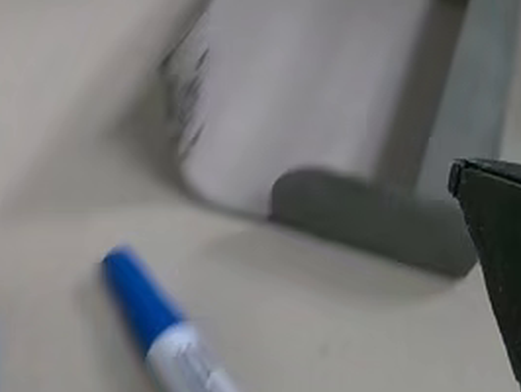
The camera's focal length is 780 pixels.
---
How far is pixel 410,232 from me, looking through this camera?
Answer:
That's 208 millimeters.
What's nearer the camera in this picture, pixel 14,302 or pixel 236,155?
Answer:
It's pixel 14,302.
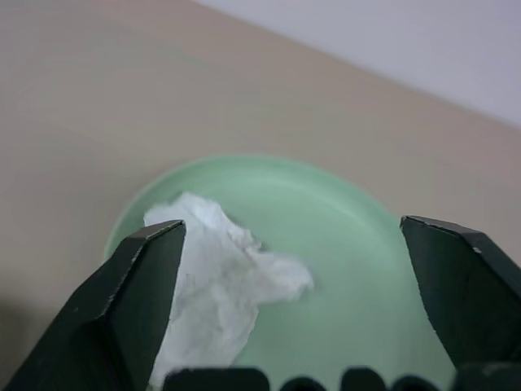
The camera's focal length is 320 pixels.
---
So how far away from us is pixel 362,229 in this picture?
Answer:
I'd estimate 235 millimeters.
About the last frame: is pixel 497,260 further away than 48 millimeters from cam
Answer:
Yes.
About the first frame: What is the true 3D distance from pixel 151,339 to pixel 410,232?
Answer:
72 millimeters or so.
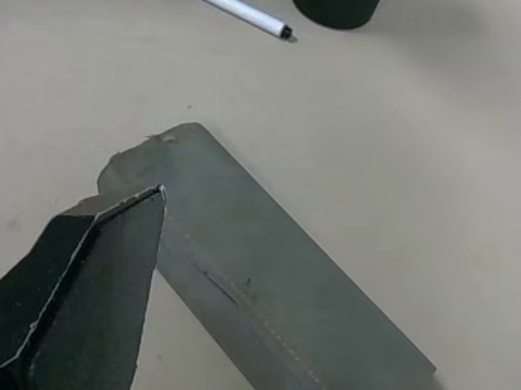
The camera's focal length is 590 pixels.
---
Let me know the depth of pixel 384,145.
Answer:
Its depth is about 319 millimeters.
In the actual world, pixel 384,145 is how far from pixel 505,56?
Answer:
About 141 millimeters apart.
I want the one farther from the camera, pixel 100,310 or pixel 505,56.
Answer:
The more distant is pixel 505,56.
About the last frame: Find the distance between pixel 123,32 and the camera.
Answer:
329 millimeters from the camera.
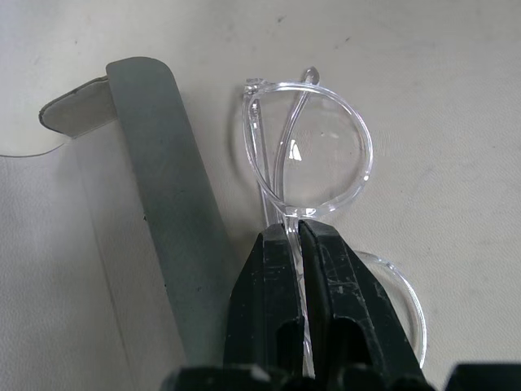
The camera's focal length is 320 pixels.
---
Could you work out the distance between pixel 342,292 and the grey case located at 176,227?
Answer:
Roughly 54 millimeters in a straight line.
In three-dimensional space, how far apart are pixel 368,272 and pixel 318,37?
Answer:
Roughly 96 millimeters in a straight line.
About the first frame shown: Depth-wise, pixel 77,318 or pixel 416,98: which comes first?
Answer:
The nearer one is pixel 77,318.
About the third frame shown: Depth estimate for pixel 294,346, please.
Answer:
It's 215 millimeters away.
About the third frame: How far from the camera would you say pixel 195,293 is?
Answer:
Estimated at 232 millimeters.
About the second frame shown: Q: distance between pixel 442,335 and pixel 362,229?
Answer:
Around 156 millimeters.
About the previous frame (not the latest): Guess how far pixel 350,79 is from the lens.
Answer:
Close to 344 millimeters.
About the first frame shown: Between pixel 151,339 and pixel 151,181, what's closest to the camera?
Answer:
The nearer one is pixel 151,339.
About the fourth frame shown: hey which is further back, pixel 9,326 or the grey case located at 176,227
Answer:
Pixel 9,326.
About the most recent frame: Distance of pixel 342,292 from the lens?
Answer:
64 millimeters from the camera.
